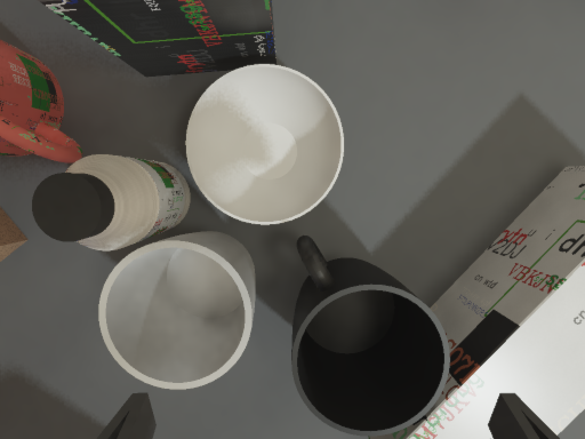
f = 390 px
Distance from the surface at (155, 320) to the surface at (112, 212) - 93 millimetres
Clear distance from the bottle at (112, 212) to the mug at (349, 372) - 78 millimetres
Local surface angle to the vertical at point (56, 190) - 90 deg
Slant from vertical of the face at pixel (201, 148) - 24 deg
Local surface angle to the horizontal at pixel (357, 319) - 0 deg
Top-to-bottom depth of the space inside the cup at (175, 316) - 78 millimetres
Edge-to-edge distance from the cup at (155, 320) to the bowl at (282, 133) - 15 millimetres
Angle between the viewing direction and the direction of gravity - 6 deg
